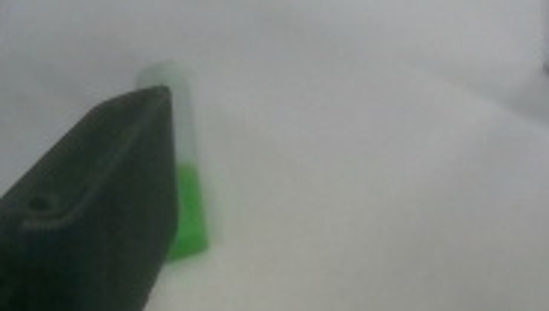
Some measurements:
Prompt: What's the range from the camera to point (x=111, y=265)?
Response: Approx. 77 mm

Prompt: Estimate the distance between the camera and point (x=544, y=13).
Response: Approx. 254 mm

Prompt: From where this photo was taken, how far away is point (x=547, y=57)?
Response: Approx. 271 mm

